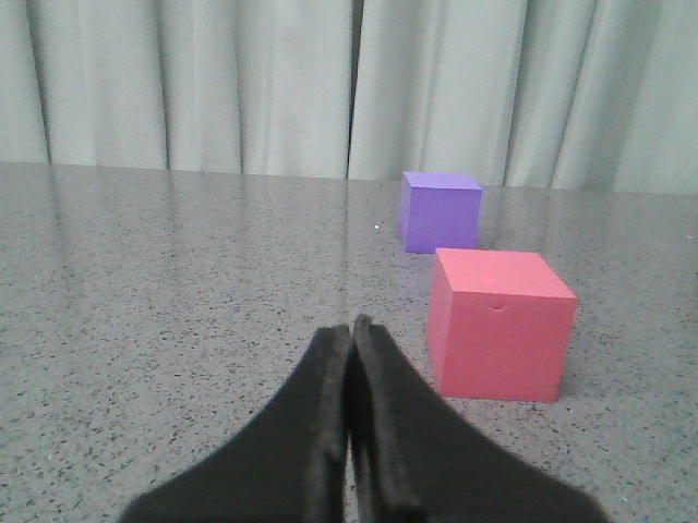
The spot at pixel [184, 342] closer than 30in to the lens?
Yes
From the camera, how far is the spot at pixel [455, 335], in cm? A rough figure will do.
26cm
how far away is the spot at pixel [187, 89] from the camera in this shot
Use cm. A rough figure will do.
69cm
